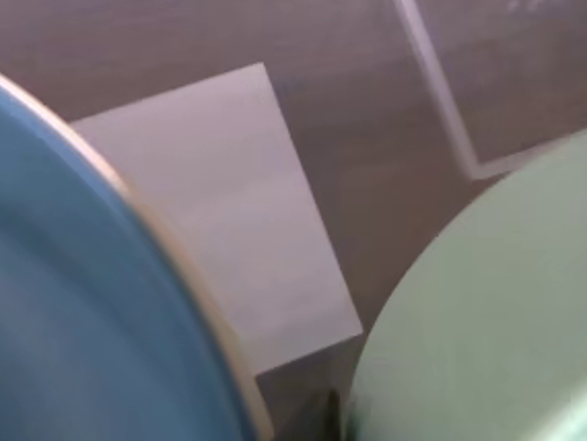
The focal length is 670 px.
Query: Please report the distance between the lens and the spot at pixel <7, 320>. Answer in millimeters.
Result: 134 millimeters
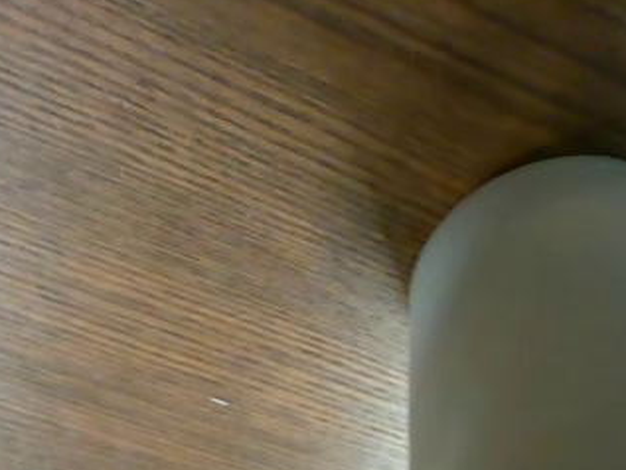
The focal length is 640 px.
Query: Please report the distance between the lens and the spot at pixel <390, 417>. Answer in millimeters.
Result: 148 millimeters
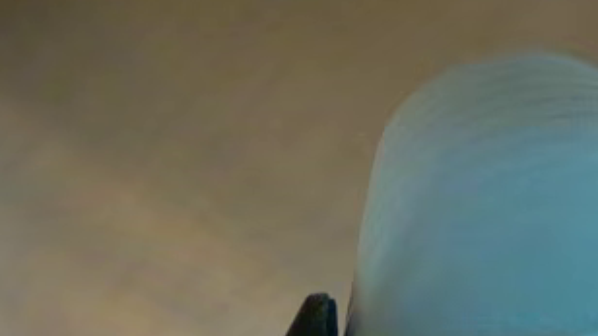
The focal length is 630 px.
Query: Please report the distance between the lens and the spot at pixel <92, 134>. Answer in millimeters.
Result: 328 millimeters
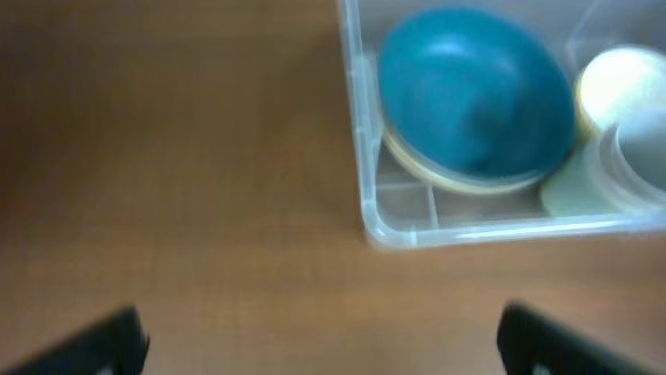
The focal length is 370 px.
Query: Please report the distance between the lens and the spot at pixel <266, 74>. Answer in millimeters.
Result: 451 millimeters
